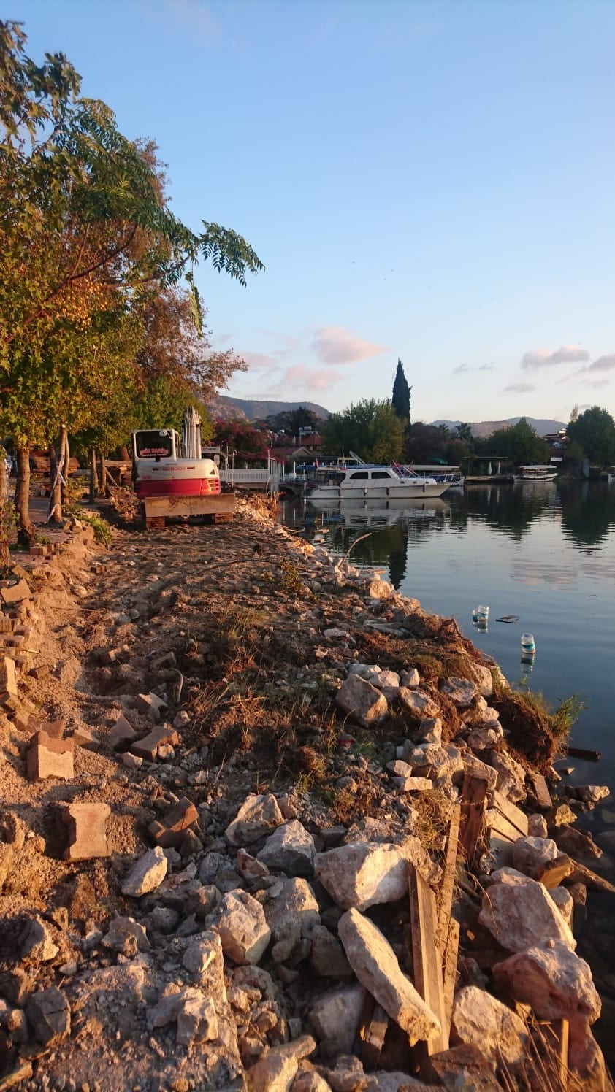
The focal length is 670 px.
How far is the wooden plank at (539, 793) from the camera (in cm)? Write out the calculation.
Opposite edges: (532, 771), (546, 811)
Physical size ~ 37.8 cm
Size in the image = sqrt((546 - 532)**2 + (811 - 771)**2) = 42 px
Distance from the camera = focal length * physical size / size in the image = 670 * 37.8 / 42 = 603.0 cm
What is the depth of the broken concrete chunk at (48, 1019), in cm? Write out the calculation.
Opposite edges: (47, 988), (47, 1044)
Physical size ~ 20.4 cm
Size in the image = 1044 - 988 = 56 px
Distance from the camera = focal length * physical size / size in the image = 670 * 20.4 / 56 = 244.1 cm
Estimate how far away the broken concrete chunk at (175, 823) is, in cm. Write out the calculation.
Opposite edges: (153, 842), (197, 809)
Physical size ~ 30.8 cm
Size in the image = sqrt((197 - 153)**2 + (842 - 809)**2) = 55 px
Distance from the camera = focal length * physical size / size in the image = 670 * 30.8 / 55 = 375.2 cm
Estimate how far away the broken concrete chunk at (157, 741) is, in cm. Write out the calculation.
Opposite edges: (134, 755), (175, 729)
Physical size ~ 33.1 cm
Size in the image = sqrt((175 - 134)**2 + (755 - 729)**2) = 49 px
Distance from the camera = focal length * physical size / size in the image = 670 * 33.1 / 49 = 452.6 cm
